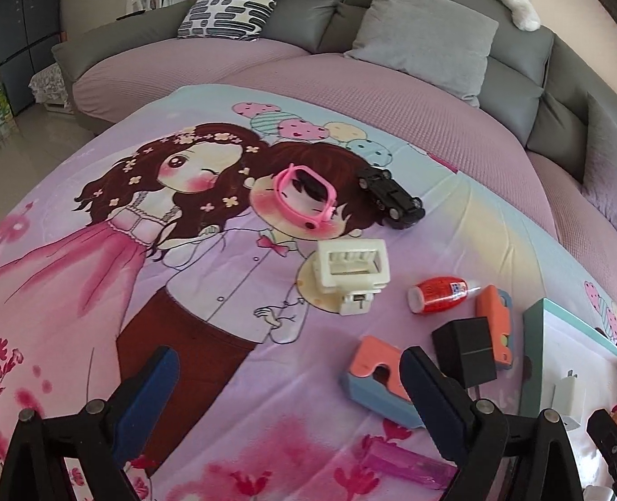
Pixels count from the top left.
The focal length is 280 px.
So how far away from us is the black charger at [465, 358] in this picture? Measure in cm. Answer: approximately 15.5 centimetres
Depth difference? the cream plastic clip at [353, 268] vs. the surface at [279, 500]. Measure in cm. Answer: approximately 8.0 centimetres
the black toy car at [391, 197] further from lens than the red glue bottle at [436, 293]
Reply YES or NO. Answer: YES
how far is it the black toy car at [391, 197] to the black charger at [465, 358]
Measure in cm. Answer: approximately 14.7 centimetres
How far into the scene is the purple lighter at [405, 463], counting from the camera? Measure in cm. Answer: approximately 12.3 centimetres
